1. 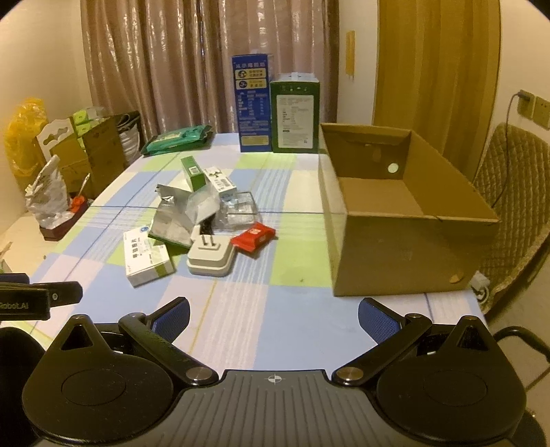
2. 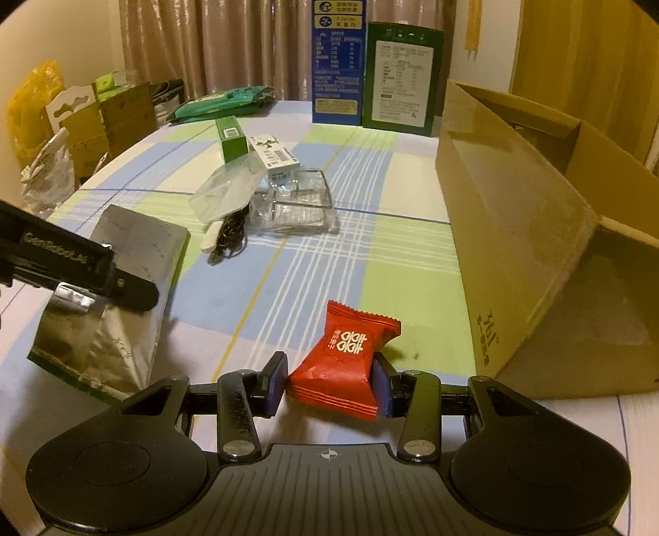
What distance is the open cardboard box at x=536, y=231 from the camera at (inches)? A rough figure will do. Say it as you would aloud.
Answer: Five inches
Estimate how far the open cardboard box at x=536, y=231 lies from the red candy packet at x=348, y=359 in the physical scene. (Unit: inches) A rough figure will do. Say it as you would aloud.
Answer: Four inches
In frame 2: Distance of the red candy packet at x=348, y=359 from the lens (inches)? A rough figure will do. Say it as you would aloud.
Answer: Five inches
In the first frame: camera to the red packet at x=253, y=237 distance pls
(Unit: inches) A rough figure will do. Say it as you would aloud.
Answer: Fifteen inches
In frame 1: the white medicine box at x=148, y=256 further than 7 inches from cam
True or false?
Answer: True
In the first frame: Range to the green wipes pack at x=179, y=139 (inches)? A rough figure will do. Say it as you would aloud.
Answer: Twenty-eight inches
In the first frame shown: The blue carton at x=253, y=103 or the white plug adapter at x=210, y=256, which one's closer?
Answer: The white plug adapter
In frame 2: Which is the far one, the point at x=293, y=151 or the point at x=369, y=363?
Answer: The point at x=293, y=151
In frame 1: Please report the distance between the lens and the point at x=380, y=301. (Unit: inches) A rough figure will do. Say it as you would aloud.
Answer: Twelve inches
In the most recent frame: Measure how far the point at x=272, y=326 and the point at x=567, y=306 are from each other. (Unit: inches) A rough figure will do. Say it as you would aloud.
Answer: Seven inches
